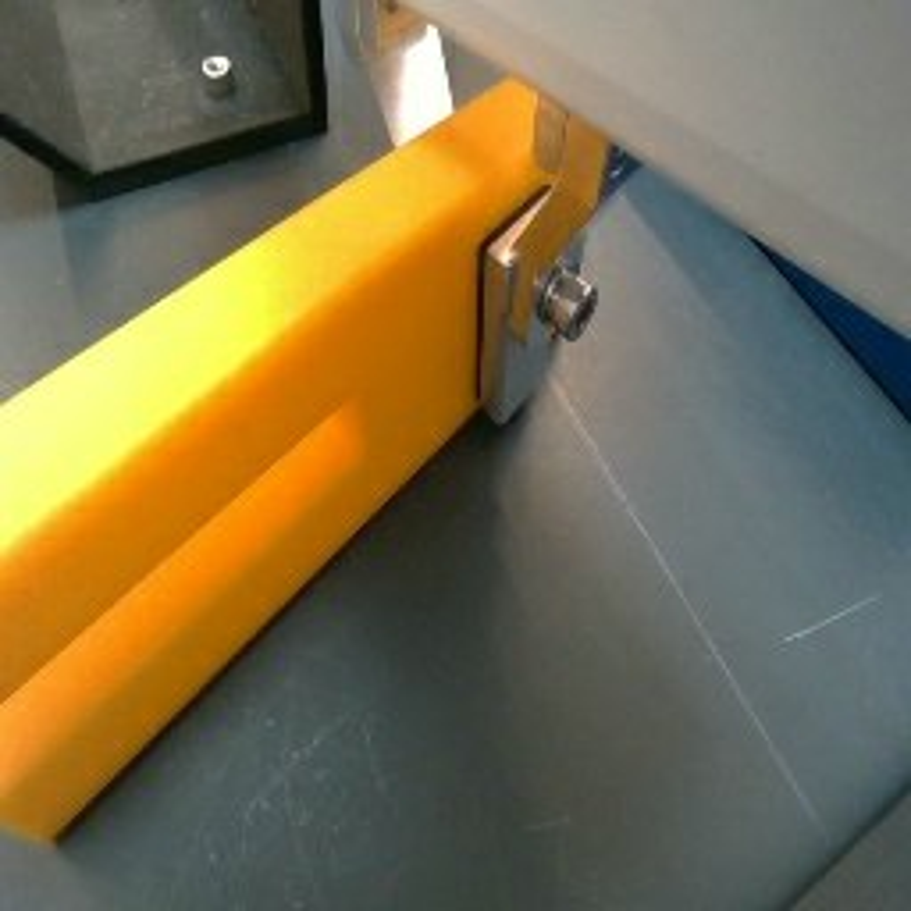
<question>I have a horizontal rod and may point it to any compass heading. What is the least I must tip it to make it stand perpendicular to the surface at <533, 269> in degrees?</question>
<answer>25°.</answer>
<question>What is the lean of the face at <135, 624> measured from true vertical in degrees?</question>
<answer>55°.</answer>
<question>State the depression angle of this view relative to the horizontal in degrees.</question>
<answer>55°.</answer>
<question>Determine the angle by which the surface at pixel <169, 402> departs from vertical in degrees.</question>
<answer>88°.</answer>
